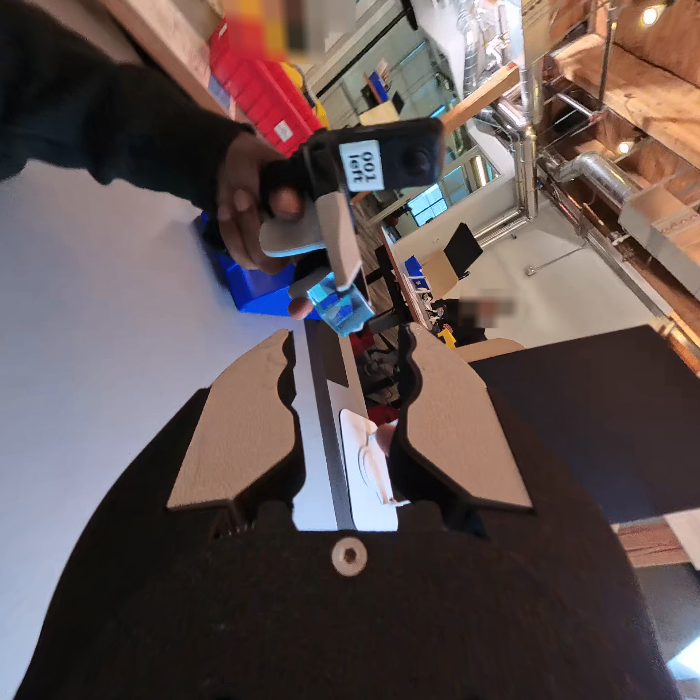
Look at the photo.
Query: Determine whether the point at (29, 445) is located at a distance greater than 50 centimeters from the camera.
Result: No.
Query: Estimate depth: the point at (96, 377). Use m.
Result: Approximately 0.264 meters.
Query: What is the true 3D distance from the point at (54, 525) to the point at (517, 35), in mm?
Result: Approximately 4744 millimeters.
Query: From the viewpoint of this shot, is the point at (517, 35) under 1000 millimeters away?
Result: No.
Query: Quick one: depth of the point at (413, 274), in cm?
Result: Approximately 255.9 centimeters.
